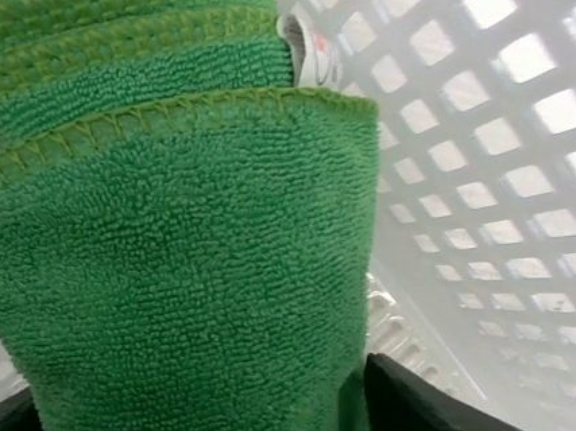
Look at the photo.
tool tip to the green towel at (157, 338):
7 cm
